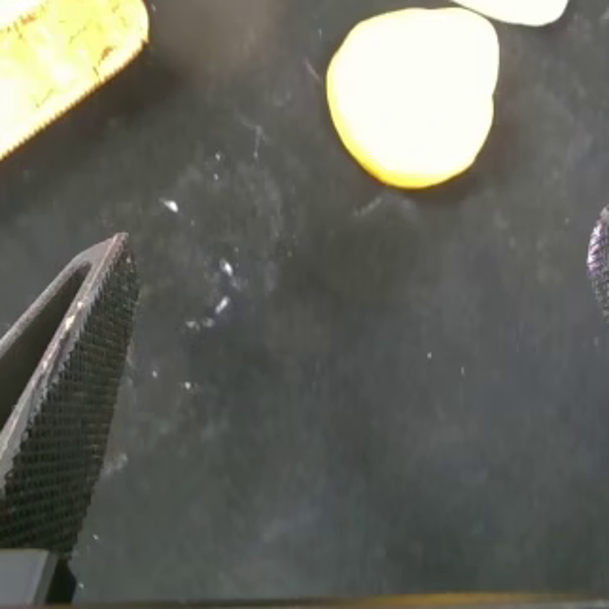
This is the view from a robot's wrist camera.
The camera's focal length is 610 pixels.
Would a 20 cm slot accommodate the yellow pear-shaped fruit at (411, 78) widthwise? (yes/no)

Yes.

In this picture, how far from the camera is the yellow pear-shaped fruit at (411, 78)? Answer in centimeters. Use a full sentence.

From the look of it, the yellow pear-shaped fruit at (411, 78) is 25 cm from the camera.

